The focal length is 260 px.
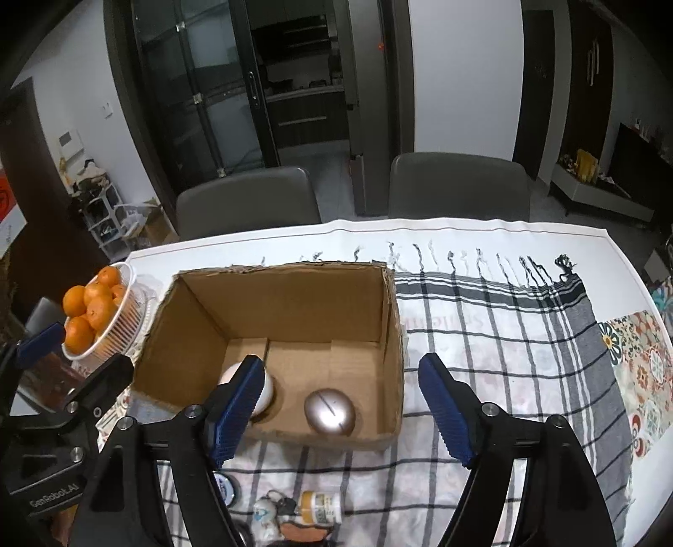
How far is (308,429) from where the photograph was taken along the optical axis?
0.883 feet

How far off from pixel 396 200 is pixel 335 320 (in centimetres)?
35.1

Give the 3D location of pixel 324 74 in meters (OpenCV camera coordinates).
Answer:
(-0.192, -2.660, 2.387)

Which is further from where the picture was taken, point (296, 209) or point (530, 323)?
point (296, 209)

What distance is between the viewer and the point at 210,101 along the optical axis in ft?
3.202

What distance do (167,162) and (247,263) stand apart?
4.598 ft

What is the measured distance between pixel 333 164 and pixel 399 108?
161.2cm

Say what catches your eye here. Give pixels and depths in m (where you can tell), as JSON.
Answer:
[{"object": "open box", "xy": [277, 333], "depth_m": 0.327}, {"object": "little toy keychain", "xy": [266, 518]}, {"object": "checked cloth", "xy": [505, 337], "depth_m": 0.316}, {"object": "small pill bottle", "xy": [321, 507], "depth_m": 0.184}]

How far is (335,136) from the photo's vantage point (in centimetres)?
274.0

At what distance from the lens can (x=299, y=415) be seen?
11.06 inches

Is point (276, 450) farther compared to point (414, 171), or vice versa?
point (414, 171)

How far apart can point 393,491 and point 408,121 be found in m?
1.313

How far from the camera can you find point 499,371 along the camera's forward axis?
0.285 m

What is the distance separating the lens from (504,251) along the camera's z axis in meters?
0.427

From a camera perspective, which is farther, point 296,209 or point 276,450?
point 296,209

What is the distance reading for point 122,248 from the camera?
1299 mm

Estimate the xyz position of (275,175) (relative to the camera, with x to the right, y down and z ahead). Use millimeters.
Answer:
(-138, -244, 502)

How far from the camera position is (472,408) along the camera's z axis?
7.2 cm
